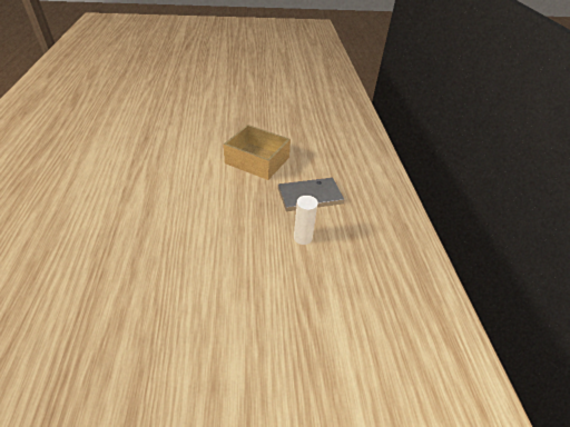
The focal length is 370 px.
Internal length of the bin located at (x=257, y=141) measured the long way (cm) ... 11 cm
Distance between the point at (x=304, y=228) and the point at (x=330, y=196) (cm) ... 14 cm
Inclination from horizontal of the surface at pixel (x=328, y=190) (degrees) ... 0°
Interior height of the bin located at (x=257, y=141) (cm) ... 5 cm
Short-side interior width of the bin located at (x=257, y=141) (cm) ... 9 cm
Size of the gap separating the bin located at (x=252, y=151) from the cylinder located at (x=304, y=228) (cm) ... 16 cm
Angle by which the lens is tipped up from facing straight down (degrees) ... 46°
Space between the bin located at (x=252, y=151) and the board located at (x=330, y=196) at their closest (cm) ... 3 cm
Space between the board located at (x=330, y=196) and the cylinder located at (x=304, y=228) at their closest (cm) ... 6 cm
